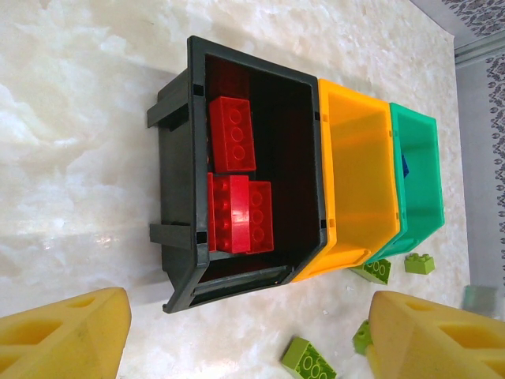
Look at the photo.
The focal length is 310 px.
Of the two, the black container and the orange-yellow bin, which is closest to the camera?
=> the black container
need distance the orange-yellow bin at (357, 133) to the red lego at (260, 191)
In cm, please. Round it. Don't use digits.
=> fifteen centimetres
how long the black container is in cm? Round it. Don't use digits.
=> eighteen centimetres
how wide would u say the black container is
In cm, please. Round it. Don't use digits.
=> thirteen centimetres
